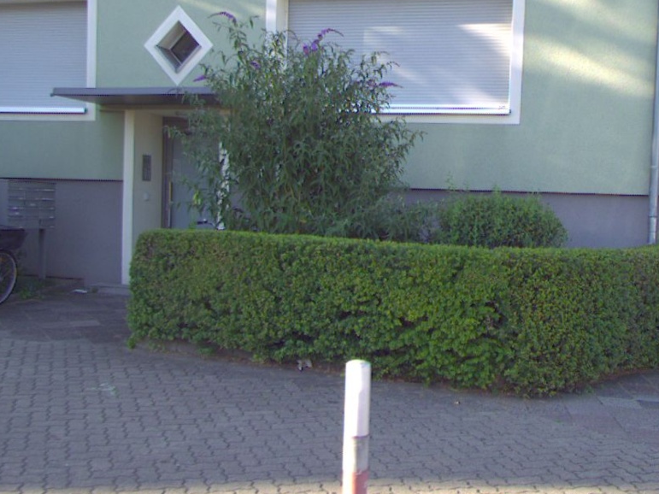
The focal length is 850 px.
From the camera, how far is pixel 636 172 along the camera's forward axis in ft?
30.9

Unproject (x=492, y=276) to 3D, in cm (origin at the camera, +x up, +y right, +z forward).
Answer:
(-21, 122, 631)

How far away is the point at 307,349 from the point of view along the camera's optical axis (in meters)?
6.87

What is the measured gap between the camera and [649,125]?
933 cm

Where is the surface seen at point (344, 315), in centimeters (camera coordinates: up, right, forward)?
(-53, 13, 674)

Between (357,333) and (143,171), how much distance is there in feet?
18.5

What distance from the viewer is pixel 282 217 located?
7.65 metres

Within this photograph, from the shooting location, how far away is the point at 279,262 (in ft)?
22.4

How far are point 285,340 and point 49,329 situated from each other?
103 inches

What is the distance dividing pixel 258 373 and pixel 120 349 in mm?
1341

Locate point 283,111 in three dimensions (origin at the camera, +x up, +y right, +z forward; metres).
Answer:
(1.17, -0.41, 7.64)

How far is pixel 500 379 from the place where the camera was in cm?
669

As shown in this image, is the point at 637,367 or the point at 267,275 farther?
the point at 637,367

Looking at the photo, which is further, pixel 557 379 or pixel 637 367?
pixel 637 367

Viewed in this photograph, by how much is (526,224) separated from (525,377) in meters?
1.98

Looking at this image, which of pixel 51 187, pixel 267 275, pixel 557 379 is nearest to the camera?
pixel 557 379

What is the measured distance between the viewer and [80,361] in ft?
22.7

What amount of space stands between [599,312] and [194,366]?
128 inches

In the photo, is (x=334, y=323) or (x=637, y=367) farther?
(x=637, y=367)

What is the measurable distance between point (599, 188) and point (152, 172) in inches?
232

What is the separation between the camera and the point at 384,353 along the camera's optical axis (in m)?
6.68

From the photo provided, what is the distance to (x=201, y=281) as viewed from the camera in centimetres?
708

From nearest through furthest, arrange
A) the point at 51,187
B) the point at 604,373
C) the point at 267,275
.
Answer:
1. the point at 267,275
2. the point at 604,373
3. the point at 51,187
